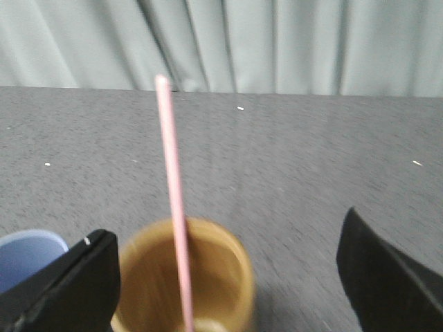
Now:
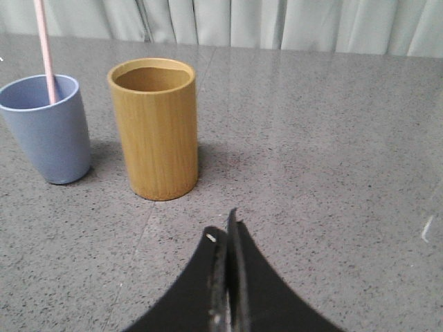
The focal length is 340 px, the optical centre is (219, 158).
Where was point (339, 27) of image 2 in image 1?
[421, 67]
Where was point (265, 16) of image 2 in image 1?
[321, 57]
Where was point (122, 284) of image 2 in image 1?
out of view
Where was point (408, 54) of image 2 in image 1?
out of view
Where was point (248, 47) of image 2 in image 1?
[298, 93]
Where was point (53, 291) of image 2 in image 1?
out of view
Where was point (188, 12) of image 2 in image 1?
[223, 57]
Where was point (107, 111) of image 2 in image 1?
[127, 216]
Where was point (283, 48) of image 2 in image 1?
[345, 94]
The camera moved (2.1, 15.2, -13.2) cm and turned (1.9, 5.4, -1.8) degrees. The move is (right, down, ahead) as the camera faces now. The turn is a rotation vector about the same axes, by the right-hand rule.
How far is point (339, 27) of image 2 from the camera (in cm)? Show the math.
In image 1: (421, 67)
Lens distortion: small
With the camera's turn undone = (421, 67) rotated by (-1.9, -5.4, 1.8) degrees = (381, 89)
Disparity in y = 89 - 27 = 62 px
Pixels from centre = 89 - 158 = -69 px
Depth = (focal length · move down - pixels from centre · move ahead) / disparity = (340 · 15.2 - (-69) · (-13.2)) / 62 = (5168 - 910.8) / 62 = 4257.2 / 62 = 68.7 cm
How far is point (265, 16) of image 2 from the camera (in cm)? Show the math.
In image 1: (321, 57)
Lens distortion: small
With the camera's turn undone = (321, 57) rotated by (-1.9, -5.4, 1.8) degrees = (289, 74)
Disparity in y = 74 - 16 = 58 px
Pixels from centre = 74 - 158 = -84 px
Depth = (focal length · move down - pixels from centre · move ahead) / disparity = (340 · 15.2 - (-84) · (-13.2)) / 58 = (5168 - 1108.8) / 58 = 4059.2 / 58 = 70.0 cm
